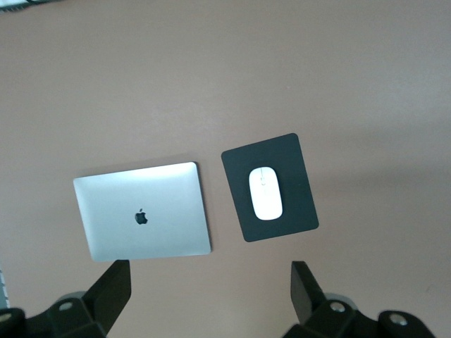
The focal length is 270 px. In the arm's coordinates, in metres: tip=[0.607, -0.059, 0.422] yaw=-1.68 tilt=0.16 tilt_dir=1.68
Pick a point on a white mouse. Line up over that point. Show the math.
White mouse: pixel (263, 184)
Going straight down, the gripper lands at: (254, 177)
Offset right in the image ≈ 0.019 m
Offset up in the image ≈ -0.015 m
Image right, in the arm's axes = (cos(yaw), sin(yaw)) = (cos(-1.68), sin(-1.68)) = (-0.109, -0.994)
Image up, in the arm's axes = (-sin(yaw), cos(yaw)) = (0.994, -0.109)
Move = offset right · image right + offset up · image up = 0.019 · (-0.109, -0.994) + (-0.015) · (0.994, -0.109) = (-0.017, -0.017) m
Target = tip + move = (0.607, -0.059) + (-0.017, -0.017) = (0.590, -0.076) m
Distance to move = √((-0.017)² + (-0.017)²) = 0.024 m
Lined up already (within 0.02 m)? 0.024 ≥ 0.02, so no
